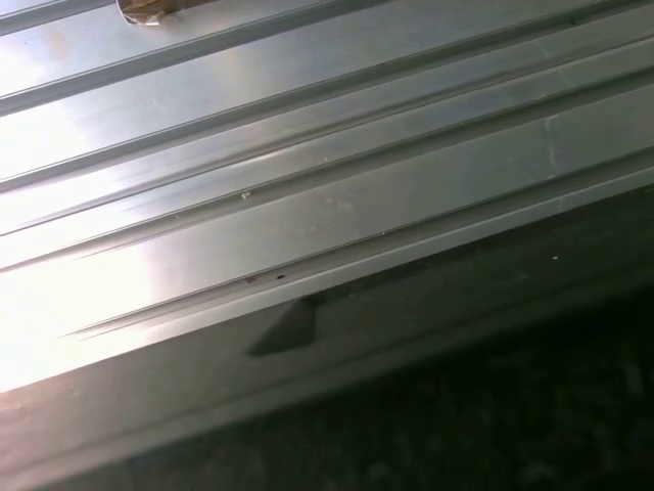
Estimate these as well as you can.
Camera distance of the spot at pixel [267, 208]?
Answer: ~0.198 metres
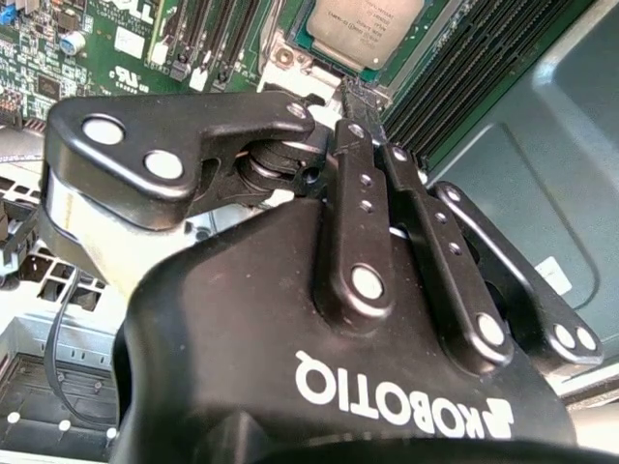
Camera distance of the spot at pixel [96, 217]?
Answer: ~0.070 metres
